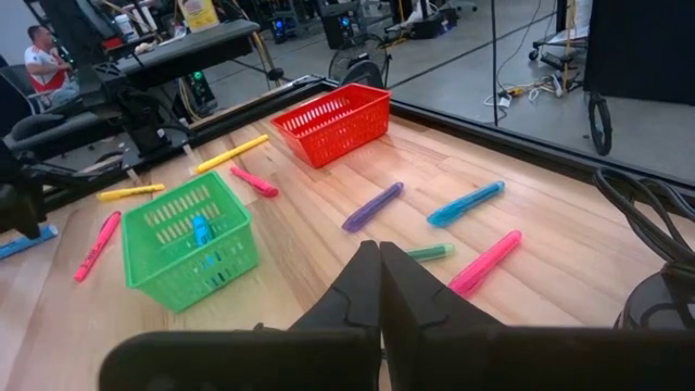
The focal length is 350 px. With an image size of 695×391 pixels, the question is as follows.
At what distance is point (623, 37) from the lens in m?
1.907

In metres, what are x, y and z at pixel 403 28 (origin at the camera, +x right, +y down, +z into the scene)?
(0.825, -2.353, 4.843)

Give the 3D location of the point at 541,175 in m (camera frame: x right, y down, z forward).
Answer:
(0.197, -0.023, 0.348)

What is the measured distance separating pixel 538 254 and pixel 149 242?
390 mm

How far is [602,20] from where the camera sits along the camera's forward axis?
1957mm

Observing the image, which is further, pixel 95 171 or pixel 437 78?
pixel 437 78

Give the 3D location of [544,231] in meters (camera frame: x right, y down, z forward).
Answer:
(0.167, 0.028, 0.289)

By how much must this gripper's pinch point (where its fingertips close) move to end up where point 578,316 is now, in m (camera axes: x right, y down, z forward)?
(0.141, 0.058, 0.116)

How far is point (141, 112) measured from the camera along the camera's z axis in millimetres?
634

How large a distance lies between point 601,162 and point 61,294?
58.7 centimetres

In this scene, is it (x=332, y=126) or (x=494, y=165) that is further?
(x=332, y=126)

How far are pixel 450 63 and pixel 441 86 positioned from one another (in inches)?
24.31

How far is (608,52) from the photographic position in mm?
2007

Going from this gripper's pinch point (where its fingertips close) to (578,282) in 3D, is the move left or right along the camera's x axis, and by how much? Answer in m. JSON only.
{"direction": "right", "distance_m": 0.154}

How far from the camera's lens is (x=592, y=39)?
2046 mm

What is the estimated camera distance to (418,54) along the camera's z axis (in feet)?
13.335

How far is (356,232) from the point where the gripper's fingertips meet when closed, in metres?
0.243

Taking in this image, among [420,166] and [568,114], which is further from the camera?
[568,114]

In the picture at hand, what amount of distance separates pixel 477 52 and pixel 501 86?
1.066 m

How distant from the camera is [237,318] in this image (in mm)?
298

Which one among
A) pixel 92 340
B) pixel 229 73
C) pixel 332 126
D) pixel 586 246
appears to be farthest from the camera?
pixel 229 73

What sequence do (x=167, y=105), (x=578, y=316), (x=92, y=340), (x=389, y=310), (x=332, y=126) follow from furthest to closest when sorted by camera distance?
1. (x=167, y=105)
2. (x=332, y=126)
3. (x=92, y=340)
4. (x=578, y=316)
5. (x=389, y=310)

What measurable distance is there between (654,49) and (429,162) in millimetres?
2203

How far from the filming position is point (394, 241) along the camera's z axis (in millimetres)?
327

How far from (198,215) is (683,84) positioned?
2442mm

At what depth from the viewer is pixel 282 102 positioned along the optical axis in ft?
2.486

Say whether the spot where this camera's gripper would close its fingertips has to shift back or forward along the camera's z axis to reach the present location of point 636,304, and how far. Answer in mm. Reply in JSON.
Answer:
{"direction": "forward", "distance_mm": 98}
